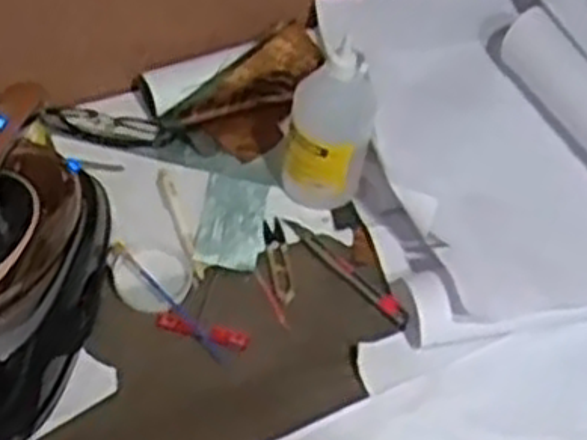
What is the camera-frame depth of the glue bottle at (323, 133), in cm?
97.0
